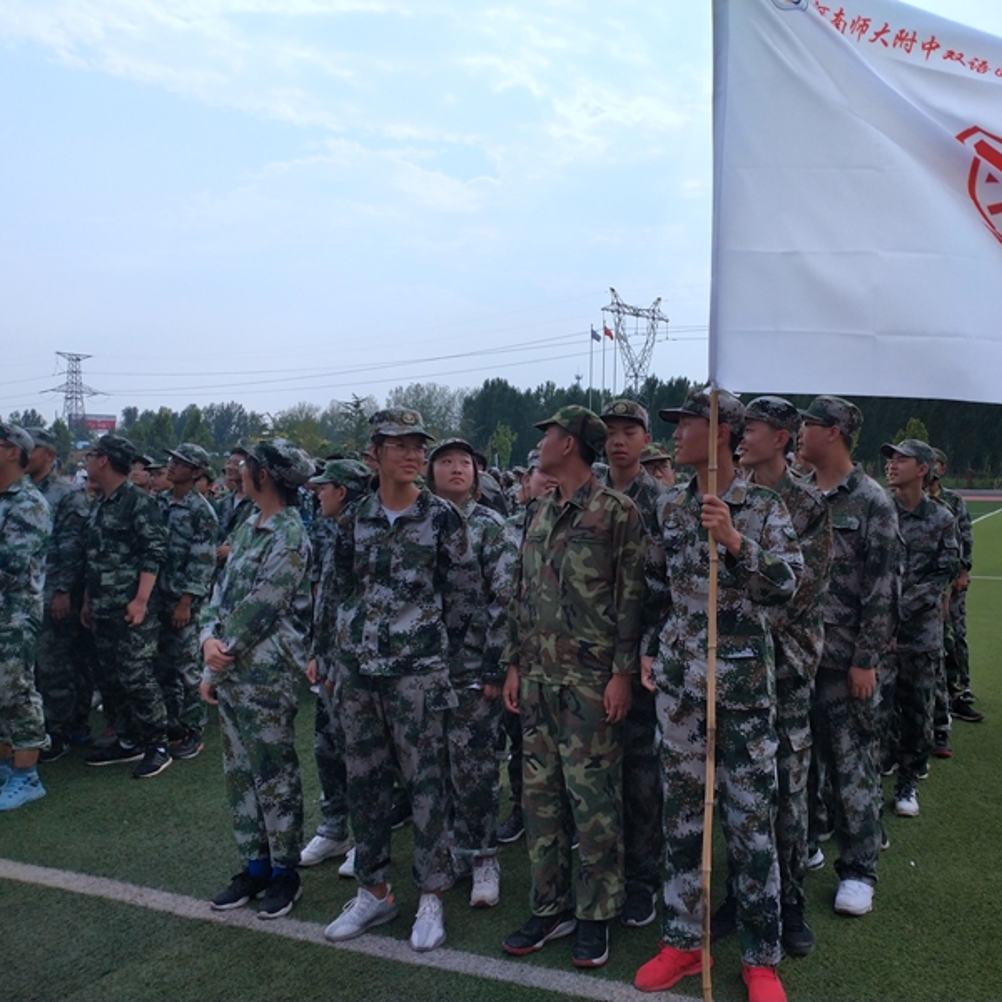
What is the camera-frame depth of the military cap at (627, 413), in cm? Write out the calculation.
Opposite edges: (600, 412), (648, 420)
True size across the view ≈ 16.8 cm
Apparent size = √((648 − 600)² + (420 − 412)²) = 49 px
Focal length ≈ 1160 px
Depth = focal length × true size ÷ apparent size = 1160 × 16.8 ÷ 49 = 397.7 cm
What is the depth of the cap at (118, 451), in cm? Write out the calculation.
Opposite edges: (97, 440), (129, 471)
True size across the view ≈ 23.0 cm
Apparent size = √((129 − 97)² + (471 − 440)²) = 45 px
Depth = focal length × true size ÷ apparent size = 1160 × 23.0 ÷ 45 = 592.9 cm
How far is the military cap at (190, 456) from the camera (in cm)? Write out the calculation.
Opposite edges: (167, 451), (208, 467)
True size across the view ≈ 24.2 cm
Apparent size = √((208 − 167)² + (467 − 451)²) = 44 px
Depth = focal length × true size ÷ apparent size = 1160 × 24.2 ÷ 44 = 638.0 cm
